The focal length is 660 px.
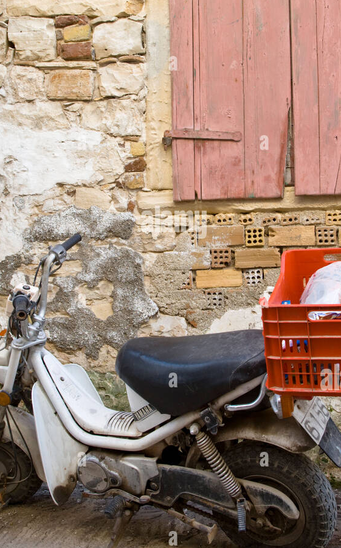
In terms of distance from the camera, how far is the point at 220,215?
3.96 meters

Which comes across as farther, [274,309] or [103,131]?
[103,131]

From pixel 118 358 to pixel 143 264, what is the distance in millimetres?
1061

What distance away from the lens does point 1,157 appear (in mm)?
4092

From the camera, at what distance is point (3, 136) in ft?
13.4

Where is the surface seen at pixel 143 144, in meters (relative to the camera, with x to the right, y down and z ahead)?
(-0.17, -0.79, 4.00)

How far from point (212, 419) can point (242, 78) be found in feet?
6.92

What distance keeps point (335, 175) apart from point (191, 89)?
992 millimetres

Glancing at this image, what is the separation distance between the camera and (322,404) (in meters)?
2.94

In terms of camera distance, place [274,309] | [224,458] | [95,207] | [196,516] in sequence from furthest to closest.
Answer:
[95,207]
[196,516]
[224,458]
[274,309]

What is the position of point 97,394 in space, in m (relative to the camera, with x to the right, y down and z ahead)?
(-0.37, 0.62, 3.44)

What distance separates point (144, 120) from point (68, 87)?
51cm

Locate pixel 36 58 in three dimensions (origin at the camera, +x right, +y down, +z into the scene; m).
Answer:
(-0.82, -1.32, 4.03)

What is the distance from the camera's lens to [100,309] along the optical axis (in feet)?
13.1

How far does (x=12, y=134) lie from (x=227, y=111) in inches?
52.3

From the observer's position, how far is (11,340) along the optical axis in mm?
3234

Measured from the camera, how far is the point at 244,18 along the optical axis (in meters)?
3.90

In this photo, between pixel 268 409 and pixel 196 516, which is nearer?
pixel 268 409

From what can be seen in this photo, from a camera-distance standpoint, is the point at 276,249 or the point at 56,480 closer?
the point at 56,480

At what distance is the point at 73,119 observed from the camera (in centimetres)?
403

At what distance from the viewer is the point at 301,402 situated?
2766mm

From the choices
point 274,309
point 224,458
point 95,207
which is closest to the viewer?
point 274,309

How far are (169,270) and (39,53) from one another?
155 centimetres
